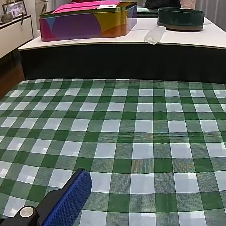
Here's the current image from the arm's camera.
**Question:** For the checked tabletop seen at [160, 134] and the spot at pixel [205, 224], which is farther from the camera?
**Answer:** The checked tabletop seen at [160, 134].

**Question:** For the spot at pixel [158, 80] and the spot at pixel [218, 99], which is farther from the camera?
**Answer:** The spot at pixel [158, 80].

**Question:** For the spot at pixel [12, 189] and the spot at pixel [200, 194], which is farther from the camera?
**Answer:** The spot at pixel [12, 189].

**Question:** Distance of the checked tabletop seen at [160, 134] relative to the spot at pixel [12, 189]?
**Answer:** ~9.9 in.

